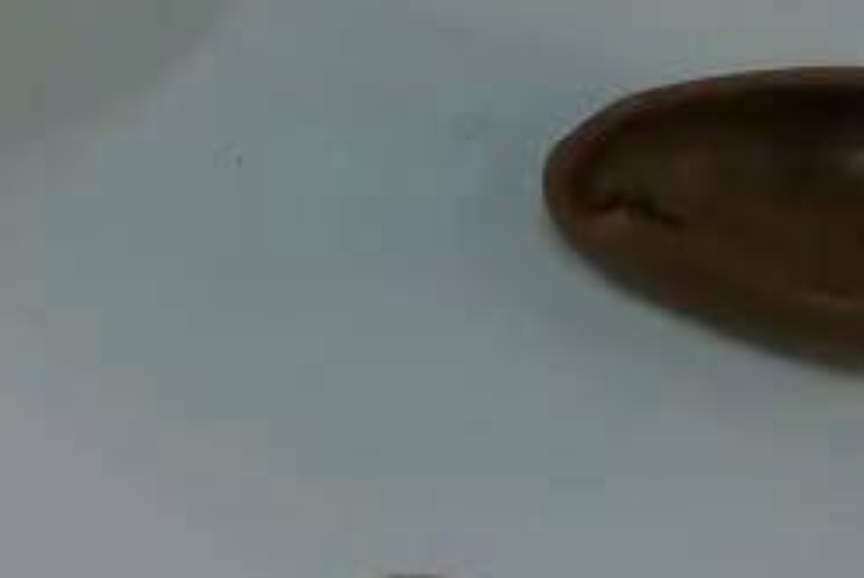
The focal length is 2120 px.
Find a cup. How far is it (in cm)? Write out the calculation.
Pixel: (771, 208)
Edge pixels: (762, 71), (762, 345)
Size in the image = 345 - 71 = 274 px
Real size ≈ 6.3 cm
Depth = focal length × real size / size in the image = 2120 × 6.3 / 274 = 48.7 cm
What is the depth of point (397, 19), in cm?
53.2
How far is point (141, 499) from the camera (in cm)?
44.3
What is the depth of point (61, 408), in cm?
45.8
